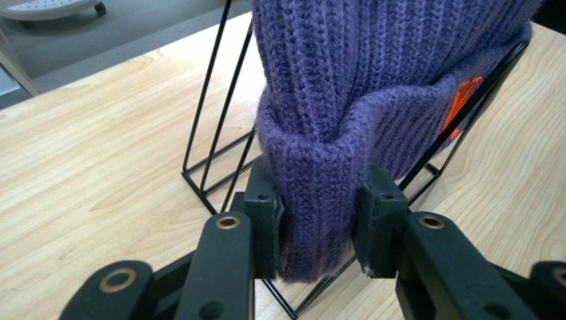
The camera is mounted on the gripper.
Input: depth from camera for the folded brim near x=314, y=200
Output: It's roughly 7.7 cm from the lens.
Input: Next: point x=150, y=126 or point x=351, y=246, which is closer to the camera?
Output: Point x=351, y=246, by the look of it.
